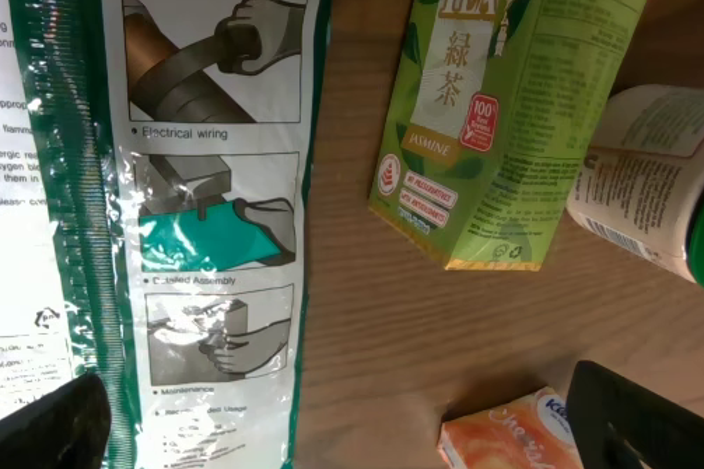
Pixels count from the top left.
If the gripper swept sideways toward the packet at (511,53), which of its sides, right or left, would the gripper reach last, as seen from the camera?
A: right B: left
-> A
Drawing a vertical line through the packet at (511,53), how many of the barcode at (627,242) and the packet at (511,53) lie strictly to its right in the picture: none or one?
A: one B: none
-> A
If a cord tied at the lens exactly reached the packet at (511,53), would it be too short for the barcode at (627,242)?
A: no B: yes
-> B
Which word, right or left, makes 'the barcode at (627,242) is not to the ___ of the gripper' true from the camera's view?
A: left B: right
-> A
